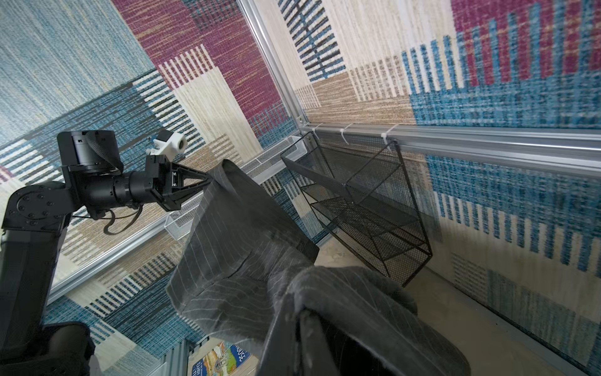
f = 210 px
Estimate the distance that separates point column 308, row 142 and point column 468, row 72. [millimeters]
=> Around 444 millimeters.
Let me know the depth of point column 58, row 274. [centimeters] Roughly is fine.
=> Around 57 centimeters.
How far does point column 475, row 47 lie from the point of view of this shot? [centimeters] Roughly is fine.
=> Around 23 centimeters.
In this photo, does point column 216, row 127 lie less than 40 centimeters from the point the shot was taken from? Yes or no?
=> No.
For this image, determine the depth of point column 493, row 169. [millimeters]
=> Around 294 millimeters.
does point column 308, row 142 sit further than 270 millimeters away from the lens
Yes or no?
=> Yes.
